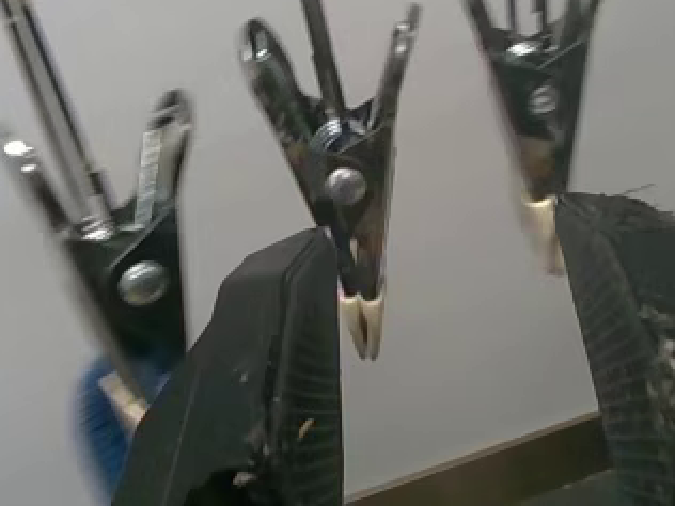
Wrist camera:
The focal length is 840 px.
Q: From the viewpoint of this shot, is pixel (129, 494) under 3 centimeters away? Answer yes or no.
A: No
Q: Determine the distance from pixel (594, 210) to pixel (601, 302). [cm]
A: 1.2
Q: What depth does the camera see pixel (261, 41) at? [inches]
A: 8.1
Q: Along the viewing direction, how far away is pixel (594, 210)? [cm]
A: 9.4
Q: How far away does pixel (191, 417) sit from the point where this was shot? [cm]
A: 7.5
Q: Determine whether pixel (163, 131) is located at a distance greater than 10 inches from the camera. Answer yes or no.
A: No
